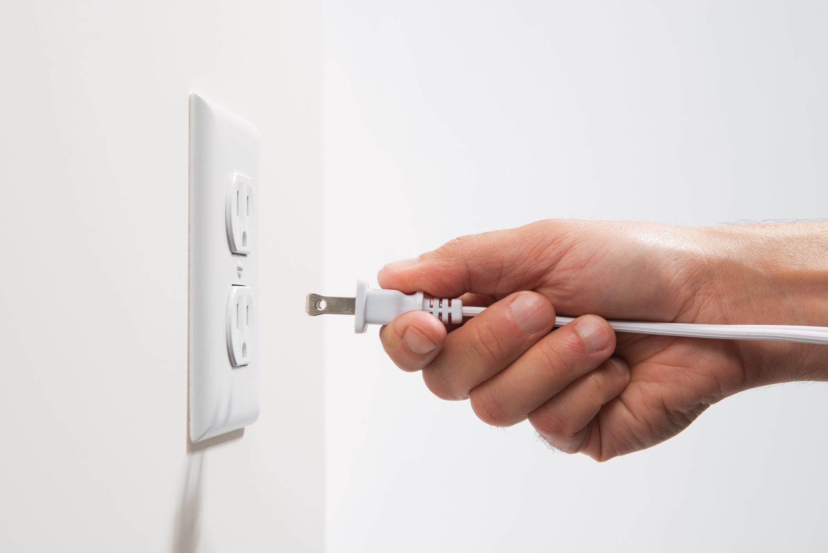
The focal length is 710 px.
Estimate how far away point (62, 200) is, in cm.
17.9
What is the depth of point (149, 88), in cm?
21.0
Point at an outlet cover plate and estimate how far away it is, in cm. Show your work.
Position in the image: (220, 270)
Endpoints: (218, 106), (220, 432)
Apparent size = √((220 - 218)² + (432 - 106)²) = 326 px
Physical size ≈ 10.9 cm
Depth = focal length · physical size / apparent size = 710 · 10.9 / 326 = 23.7 cm
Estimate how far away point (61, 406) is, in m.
0.181
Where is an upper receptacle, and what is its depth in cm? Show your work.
Position in the image: (239, 213)
Endpoints: (238, 254), (239, 173)
Apparent size = √((239 - 238)² + (254 - 173)²) = 81 px
Physical size ≈ 2.8 cm
Depth = focal length · physical size / apparent size = 710 · 2.8 / 81 = 24.5 cm
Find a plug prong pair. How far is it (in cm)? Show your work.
Position in the image: (329, 305)
Endpoints: (304, 304), (356, 306)
Apparent size = √((356 - 304)² + (306 - 304)²) = 52 px
Physical size ≈ 1.7 cm
Depth = focal length · physical size / apparent size = 710 · 1.7 / 52 = 23.2 cm
